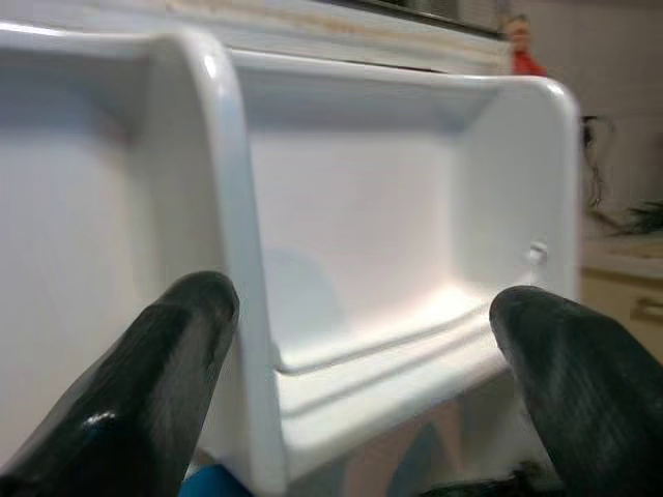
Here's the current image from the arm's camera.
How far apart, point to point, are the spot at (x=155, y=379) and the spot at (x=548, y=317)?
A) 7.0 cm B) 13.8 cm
A)
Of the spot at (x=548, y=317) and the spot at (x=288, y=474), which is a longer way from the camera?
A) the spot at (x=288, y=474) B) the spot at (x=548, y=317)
A)
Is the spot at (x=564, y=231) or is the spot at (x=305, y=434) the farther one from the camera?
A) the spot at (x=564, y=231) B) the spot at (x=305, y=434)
A)
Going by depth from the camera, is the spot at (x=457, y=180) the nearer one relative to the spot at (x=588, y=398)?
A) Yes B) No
B)
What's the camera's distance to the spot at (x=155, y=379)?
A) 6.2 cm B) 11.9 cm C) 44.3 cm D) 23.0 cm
A)
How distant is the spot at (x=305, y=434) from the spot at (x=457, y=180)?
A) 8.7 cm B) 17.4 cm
B)
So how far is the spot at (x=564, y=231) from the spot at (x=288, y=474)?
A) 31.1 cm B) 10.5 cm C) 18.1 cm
C)
